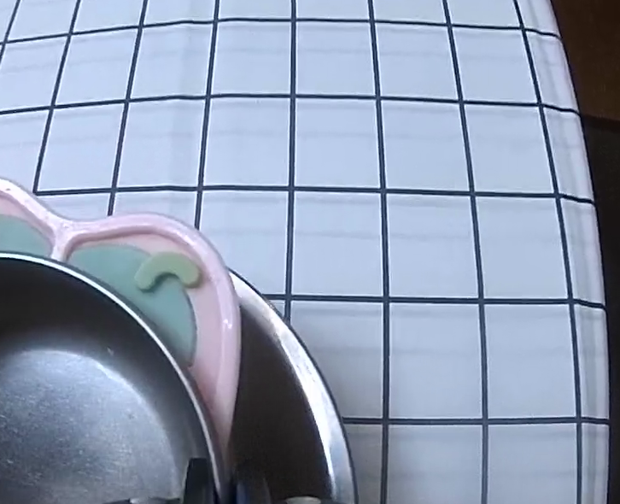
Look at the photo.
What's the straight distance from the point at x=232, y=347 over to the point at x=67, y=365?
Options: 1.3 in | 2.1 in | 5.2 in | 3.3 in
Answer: 2.1 in
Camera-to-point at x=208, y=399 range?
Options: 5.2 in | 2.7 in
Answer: 5.2 in
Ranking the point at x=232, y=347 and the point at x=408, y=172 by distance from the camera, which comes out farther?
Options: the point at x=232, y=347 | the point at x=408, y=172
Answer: the point at x=408, y=172
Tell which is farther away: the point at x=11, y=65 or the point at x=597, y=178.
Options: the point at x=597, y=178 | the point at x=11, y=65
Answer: the point at x=597, y=178
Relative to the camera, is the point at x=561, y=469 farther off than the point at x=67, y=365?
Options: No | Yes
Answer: Yes
